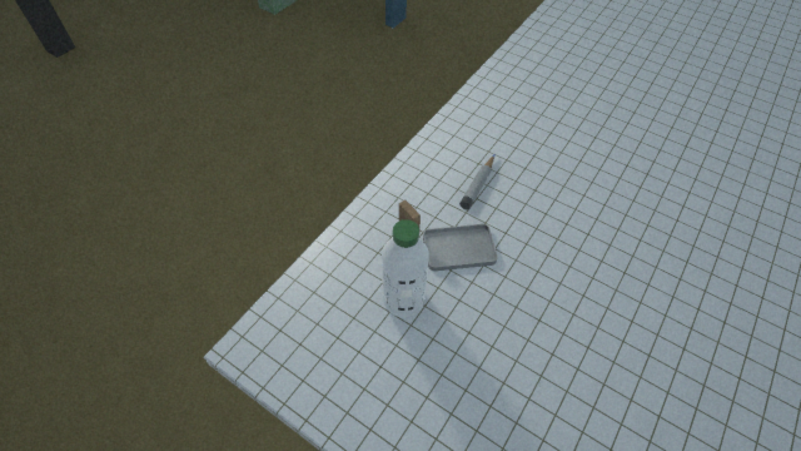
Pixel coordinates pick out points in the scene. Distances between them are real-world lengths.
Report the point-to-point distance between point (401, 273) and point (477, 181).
27.3 cm.
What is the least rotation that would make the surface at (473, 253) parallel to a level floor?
0 deg.
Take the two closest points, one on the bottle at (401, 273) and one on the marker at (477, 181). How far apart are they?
15.3 cm.
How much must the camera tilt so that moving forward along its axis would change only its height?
37 deg.
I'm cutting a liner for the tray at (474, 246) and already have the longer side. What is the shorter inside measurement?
6.4 cm.
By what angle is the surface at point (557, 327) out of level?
0 deg.
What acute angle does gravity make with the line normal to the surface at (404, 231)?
0 deg.
